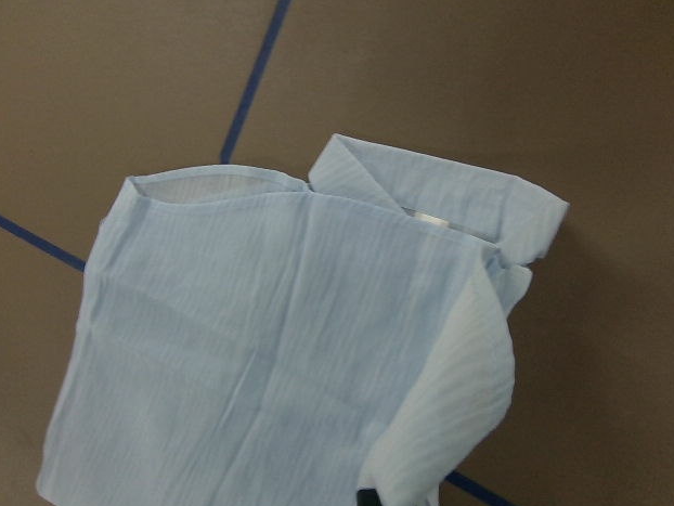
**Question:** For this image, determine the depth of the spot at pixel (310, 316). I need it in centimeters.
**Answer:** 38.6 cm.

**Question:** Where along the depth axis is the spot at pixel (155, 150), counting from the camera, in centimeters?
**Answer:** 42.1 cm.

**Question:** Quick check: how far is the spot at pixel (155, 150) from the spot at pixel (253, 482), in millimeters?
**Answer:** 284 mm.

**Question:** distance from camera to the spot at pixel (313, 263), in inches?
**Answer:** 15.2 in.

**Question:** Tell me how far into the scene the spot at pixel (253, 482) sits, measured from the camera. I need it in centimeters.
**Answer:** 40.3 cm.

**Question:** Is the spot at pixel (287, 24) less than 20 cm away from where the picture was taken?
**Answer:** No.

